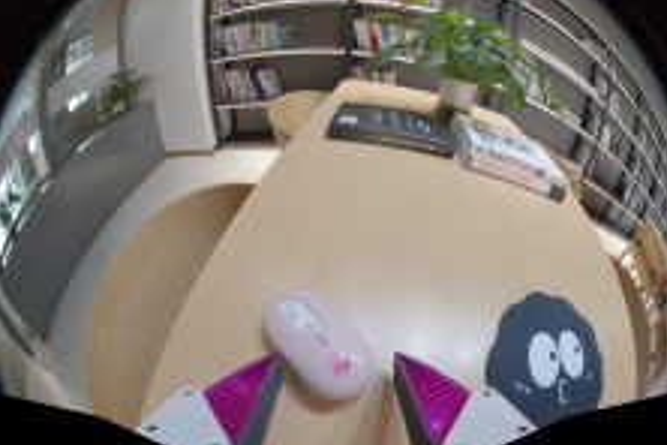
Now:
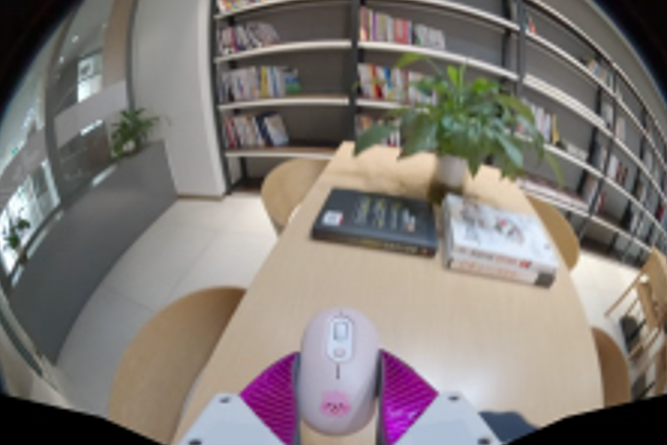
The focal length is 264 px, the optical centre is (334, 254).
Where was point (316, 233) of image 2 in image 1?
[332, 130]
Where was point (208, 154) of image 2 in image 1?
[199, 108]
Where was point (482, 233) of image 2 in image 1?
[495, 141]
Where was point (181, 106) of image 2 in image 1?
[173, 64]
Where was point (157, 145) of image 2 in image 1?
[147, 105]
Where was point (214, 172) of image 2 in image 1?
[205, 126]
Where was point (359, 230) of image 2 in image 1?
[376, 127]
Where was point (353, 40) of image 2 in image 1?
out of view
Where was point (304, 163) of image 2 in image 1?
[305, 95]
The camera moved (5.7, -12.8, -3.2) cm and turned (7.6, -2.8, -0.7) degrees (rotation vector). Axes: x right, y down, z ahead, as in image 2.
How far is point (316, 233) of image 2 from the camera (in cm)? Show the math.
Match in image 1: (332, 130)
Lens distortion: too large to triangulate
Estimated depth ≈ 51.8 cm
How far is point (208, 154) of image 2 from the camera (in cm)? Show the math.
Match in image 1: (199, 108)
Lens distortion: too large to triangulate
Estimated depth ≈ 192.7 cm
